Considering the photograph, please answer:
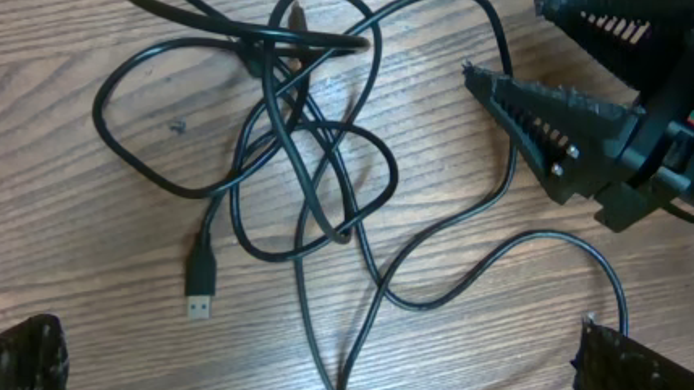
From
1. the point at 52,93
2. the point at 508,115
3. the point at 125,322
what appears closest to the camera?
the point at 508,115

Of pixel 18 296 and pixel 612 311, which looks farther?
pixel 612 311

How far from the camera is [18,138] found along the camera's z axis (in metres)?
0.287

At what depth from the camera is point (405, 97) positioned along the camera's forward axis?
1.046 feet

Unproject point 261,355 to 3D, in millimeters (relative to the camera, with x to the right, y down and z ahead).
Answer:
(-52, 96, 323)

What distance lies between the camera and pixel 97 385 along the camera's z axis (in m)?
0.310

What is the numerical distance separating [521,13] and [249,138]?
18.5 centimetres

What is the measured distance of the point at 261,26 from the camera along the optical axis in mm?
290

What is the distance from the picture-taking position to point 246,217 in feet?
1.025

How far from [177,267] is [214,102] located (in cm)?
9.9

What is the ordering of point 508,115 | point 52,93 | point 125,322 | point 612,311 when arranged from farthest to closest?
point 612,311, point 125,322, point 52,93, point 508,115

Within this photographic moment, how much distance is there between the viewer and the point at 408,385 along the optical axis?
1.116 ft

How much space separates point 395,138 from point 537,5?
10.8 cm

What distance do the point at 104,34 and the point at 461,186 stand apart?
0.753 feet

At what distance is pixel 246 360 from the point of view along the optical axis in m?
0.322

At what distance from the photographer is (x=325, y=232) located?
314 millimetres

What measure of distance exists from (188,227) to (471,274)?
0.176 meters

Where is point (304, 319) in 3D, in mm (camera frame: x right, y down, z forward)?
(-26, 75, 324)

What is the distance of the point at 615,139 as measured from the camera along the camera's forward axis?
0.217 meters

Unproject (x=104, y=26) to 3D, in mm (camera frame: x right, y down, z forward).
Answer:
(-138, -95, 288)

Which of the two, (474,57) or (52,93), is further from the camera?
(474,57)

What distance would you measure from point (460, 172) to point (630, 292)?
0.472ft

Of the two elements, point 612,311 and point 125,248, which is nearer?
point 125,248
